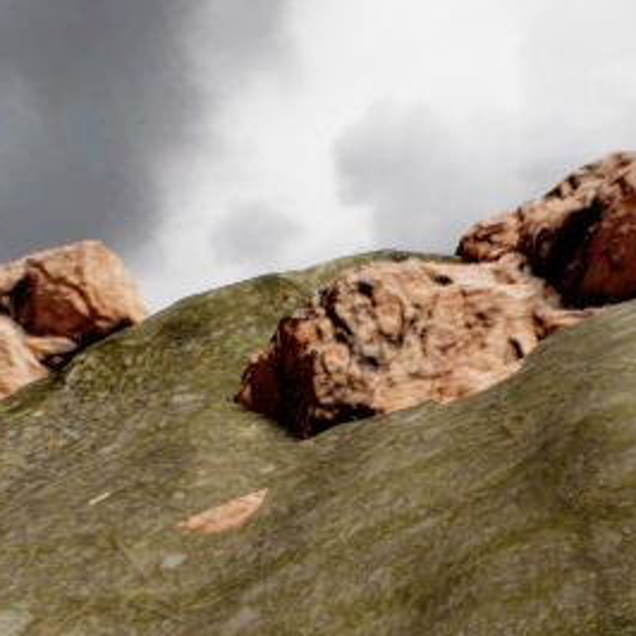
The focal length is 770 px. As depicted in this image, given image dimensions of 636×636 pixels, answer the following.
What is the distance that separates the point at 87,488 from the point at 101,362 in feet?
71.8

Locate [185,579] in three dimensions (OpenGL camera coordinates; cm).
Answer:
(-356, -718, -2026)

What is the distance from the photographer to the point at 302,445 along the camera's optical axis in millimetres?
28221

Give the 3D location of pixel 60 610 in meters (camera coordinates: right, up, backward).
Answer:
(-6.91, -8.03, -20.41)

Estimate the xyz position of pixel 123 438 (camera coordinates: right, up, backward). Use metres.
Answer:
(-9.19, -6.05, -37.23)

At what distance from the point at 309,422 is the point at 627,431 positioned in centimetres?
1719

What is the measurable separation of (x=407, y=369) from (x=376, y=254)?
28756 millimetres

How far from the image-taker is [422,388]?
27.2 metres

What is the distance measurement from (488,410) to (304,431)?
9997 mm

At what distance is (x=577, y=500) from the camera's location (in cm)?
1207

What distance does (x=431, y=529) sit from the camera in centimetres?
1532

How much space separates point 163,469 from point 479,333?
41.8ft

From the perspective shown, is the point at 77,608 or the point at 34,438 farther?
the point at 34,438

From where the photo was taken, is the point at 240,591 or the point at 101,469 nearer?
the point at 240,591

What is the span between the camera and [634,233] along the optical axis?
1046 inches

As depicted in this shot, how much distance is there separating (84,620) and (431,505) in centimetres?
993

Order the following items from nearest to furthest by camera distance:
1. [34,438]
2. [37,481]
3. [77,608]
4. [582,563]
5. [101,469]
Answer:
[582,563]
[77,608]
[101,469]
[37,481]
[34,438]

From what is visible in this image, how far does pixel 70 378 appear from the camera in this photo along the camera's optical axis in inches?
2021

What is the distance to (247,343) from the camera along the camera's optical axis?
1856 inches

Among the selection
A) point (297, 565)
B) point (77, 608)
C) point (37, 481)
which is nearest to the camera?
point (297, 565)

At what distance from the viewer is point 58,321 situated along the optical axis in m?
61.3

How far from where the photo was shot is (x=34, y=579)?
22.6 metres

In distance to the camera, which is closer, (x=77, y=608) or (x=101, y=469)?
(x=77, y=608)
